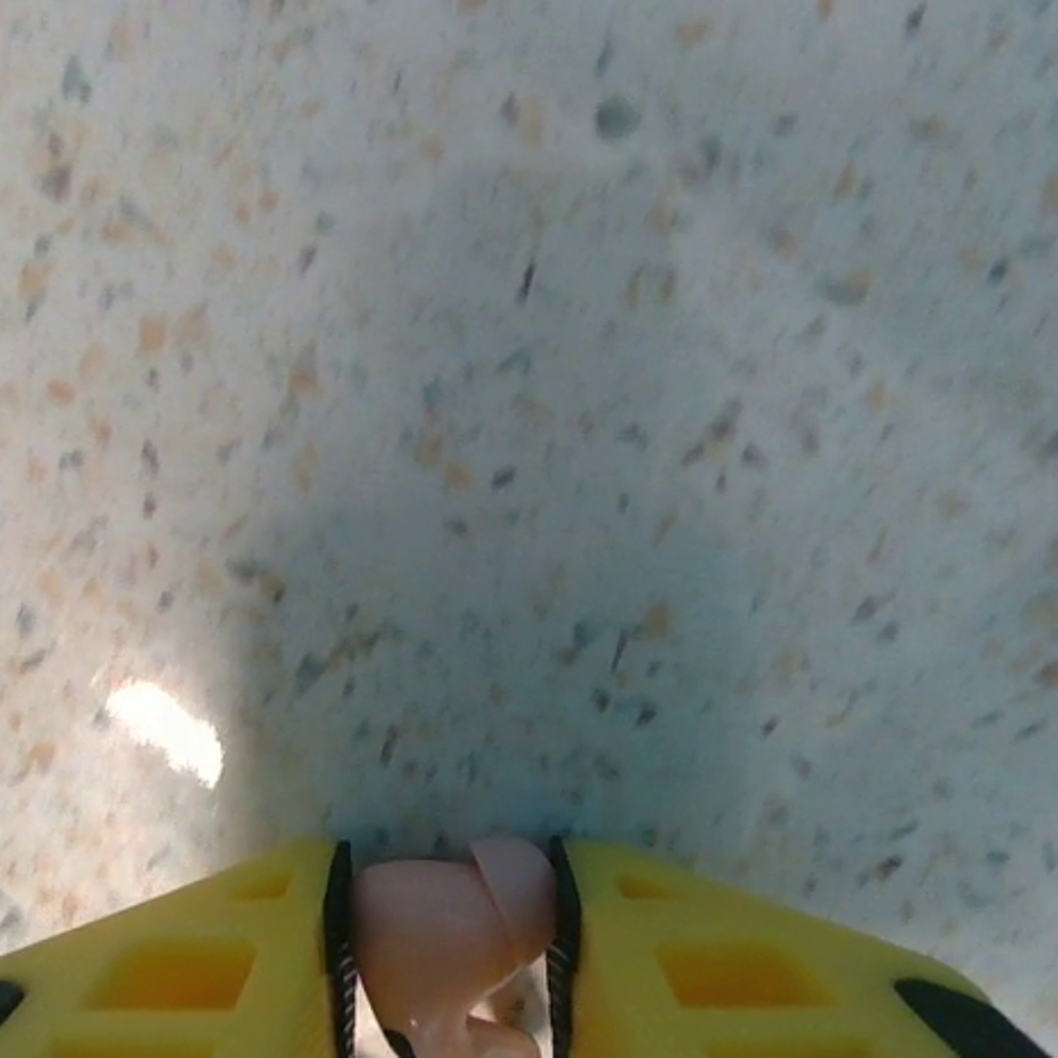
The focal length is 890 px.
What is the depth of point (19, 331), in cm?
8.2
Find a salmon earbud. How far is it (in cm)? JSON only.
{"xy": [440, 938], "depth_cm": 8.3}
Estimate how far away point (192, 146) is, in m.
0.076
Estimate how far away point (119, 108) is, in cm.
7.6
